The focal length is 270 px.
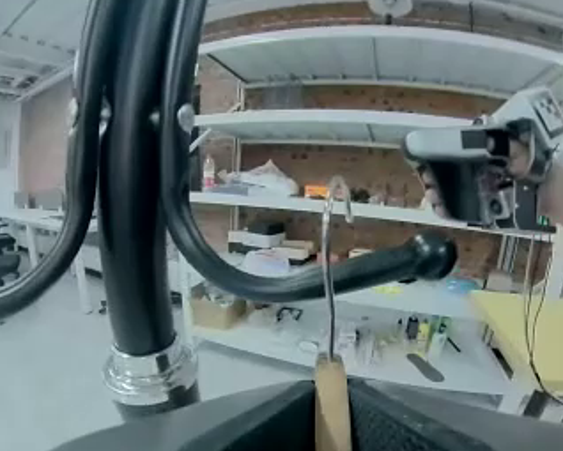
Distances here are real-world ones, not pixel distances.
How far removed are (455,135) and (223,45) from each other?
1.536m

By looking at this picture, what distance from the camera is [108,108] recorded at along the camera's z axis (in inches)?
4.20

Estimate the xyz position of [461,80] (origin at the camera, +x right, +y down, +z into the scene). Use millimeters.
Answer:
(1068, -935, 1339)

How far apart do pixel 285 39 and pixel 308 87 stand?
0.605 m

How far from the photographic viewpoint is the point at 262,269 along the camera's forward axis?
1482 millimetres

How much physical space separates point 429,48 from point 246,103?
1344 mm

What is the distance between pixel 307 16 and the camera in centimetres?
179.4

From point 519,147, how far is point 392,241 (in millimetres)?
1621

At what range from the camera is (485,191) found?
0.253 m

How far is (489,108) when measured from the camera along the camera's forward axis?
138.6 centimetres

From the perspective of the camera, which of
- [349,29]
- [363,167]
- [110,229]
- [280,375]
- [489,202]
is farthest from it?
[363,167]

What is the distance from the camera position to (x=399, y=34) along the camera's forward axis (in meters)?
1.048

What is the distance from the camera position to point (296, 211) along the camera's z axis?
6.425ft

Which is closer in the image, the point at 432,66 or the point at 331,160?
the point at 432,66

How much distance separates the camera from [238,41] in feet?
4.355

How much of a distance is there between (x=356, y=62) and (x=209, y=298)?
171.9 cm

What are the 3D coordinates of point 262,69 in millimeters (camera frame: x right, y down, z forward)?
(-144, -1046, 1701)

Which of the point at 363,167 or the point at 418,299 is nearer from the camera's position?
the point at 418,299

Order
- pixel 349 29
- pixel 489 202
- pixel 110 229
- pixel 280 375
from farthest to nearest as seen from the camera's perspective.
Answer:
pixel 280 375 > pixel 349 29 > pixel 489 202 > pixel 110 229

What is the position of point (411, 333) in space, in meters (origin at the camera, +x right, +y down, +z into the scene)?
(0.839, 0.701, 1.514)

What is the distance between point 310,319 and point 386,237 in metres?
0.779

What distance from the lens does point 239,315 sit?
1.721 metres
